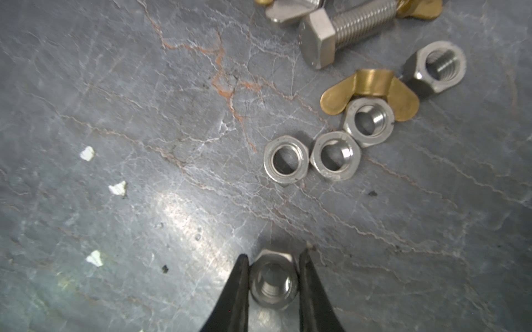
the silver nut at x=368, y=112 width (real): 2.5 cm
